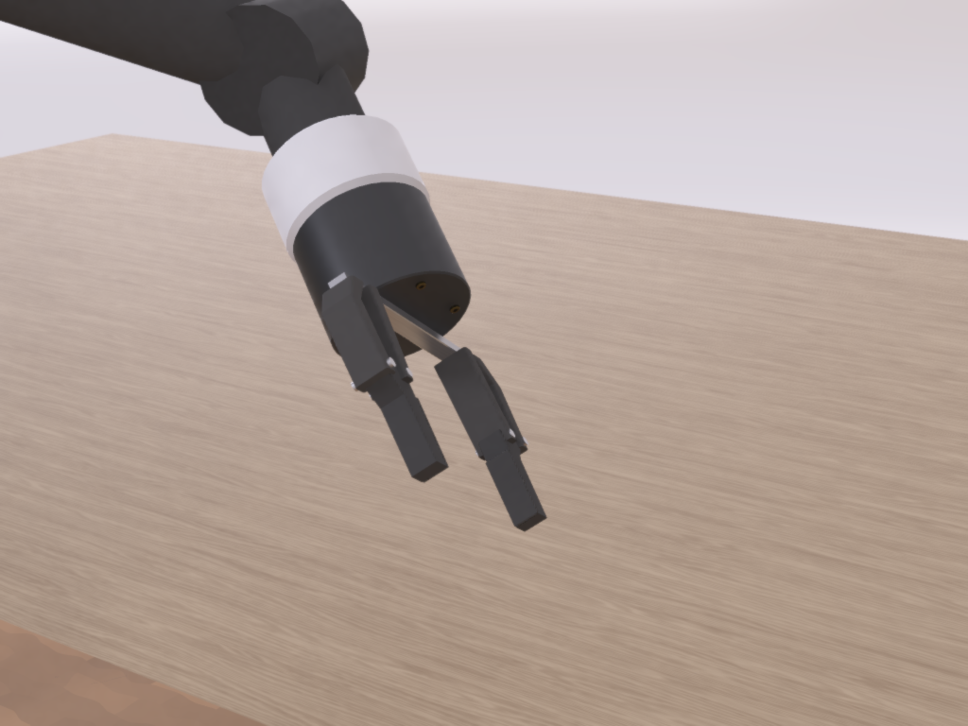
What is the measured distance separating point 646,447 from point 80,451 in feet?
3.958

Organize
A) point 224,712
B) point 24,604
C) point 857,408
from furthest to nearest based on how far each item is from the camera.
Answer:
point 857,408, point 24,604, point 224,712

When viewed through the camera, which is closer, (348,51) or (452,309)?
(452,309)

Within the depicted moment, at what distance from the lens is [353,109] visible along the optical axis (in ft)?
2.717

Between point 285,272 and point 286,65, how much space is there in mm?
4185

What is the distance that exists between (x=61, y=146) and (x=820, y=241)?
3408mm

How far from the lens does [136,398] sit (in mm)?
3946

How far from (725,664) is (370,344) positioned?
2038mm

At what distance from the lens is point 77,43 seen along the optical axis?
2.692 feet

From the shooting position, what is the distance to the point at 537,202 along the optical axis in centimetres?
574.8

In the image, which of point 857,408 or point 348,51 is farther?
point 857,408

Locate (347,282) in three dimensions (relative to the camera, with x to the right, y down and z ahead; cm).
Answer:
(-5.8, -3.5, 72.5)

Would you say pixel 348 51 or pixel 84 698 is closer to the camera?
pixel 348 51

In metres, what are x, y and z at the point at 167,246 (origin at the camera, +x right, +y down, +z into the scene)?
(-0.998, -0.368, 5.339)

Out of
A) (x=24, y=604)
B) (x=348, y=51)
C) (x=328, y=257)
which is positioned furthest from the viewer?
(x=24, y=604)

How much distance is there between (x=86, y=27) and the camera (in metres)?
0.809

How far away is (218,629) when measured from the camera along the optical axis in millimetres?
2812

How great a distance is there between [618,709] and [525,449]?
5.826 ft

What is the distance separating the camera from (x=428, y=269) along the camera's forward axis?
764mm

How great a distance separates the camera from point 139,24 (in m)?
0.813

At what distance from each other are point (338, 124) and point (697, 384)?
3.163 m

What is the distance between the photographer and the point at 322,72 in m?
0.829

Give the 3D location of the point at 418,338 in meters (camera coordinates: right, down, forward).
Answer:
(-0.031, -0.011, 0.796)
